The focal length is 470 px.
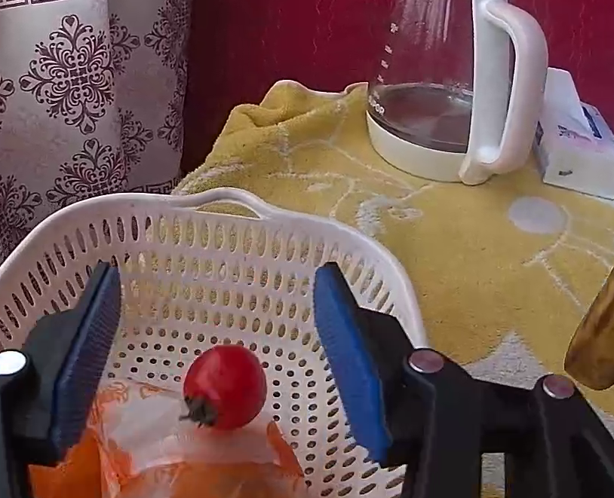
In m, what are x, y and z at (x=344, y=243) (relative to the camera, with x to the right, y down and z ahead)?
(0.017, -0.002, 0.216)

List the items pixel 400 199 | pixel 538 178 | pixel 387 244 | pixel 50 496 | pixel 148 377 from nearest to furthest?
pixel 50 496 → pixel 148 377 → pixel 387 244 → pixel 400 199 → pixel 538 178

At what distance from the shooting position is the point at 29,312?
0.170 m

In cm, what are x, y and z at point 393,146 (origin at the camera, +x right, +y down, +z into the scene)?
(7.9, -8.9, 40.8)

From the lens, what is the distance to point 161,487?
124mm

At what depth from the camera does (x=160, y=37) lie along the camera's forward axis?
637mm

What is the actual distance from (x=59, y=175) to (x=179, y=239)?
0.400 meters

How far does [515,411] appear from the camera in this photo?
0.080 meters

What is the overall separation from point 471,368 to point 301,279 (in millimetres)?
111

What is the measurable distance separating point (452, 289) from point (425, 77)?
7.38 inches

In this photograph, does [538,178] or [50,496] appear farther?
[538,178]

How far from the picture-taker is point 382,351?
8.9 centimetres

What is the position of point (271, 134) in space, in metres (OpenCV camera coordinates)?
(-0.029, -0.097, 0.384)

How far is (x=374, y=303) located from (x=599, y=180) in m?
0.327

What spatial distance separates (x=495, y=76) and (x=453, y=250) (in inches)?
5.44

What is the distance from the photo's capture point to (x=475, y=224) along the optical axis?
13.54 inches

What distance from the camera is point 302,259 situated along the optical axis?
0.226 m

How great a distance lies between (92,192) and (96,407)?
475 millimetres

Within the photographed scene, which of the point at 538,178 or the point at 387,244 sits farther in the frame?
the point at 538,178

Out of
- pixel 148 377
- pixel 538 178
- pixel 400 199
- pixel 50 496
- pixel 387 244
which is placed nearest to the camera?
pixel 50 496

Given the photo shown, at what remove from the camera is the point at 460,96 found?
0.364 meters

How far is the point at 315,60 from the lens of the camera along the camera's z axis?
31.91 inches

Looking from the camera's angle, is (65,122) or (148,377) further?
(65,122)
